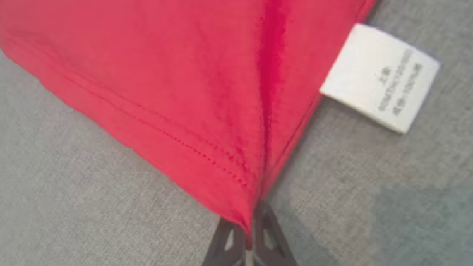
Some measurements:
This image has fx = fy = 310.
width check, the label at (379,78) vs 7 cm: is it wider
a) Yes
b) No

b

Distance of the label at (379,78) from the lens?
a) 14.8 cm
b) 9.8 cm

b

